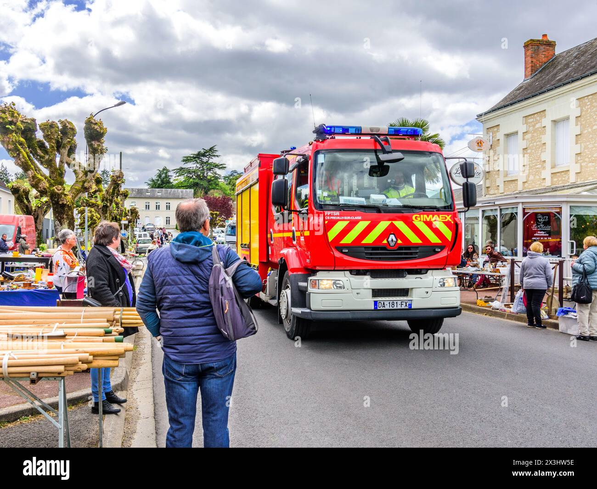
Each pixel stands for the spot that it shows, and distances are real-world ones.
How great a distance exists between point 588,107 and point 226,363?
19551mm

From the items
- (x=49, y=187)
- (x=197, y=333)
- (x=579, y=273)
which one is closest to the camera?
(x=197, y=333)

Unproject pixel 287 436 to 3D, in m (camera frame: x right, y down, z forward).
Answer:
(-0.09, 1.61, 4.52)

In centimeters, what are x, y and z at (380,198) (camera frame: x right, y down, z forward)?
(122, -68, 802)

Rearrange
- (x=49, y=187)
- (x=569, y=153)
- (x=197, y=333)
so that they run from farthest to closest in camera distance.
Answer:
(x=49, y=187)
(x=569, y=153)
(x=197, y=333)

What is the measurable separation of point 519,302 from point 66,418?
33.8 ft

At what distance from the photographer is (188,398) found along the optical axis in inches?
132

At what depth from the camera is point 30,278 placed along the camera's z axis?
11.8m

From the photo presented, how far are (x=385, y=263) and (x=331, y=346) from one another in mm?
1608

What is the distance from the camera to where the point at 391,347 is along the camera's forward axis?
828 centimetres

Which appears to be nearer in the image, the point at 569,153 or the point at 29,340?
the point at 29,340

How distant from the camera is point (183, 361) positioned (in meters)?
3.31

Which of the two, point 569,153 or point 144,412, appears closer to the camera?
point 144,412

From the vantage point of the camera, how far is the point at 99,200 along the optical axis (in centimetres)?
3919

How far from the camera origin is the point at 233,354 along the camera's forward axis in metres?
3.49

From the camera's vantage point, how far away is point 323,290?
783 centimetres

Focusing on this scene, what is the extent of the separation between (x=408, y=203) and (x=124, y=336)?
15.7 feet

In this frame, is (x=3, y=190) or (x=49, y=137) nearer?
(x=49, y=137)

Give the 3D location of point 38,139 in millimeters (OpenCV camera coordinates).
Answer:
(-12942, -5232, 26969)

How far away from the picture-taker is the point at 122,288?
5352 millimetres

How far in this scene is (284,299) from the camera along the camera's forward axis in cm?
908

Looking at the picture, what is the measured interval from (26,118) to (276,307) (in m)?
20.0

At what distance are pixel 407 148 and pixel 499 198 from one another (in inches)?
405
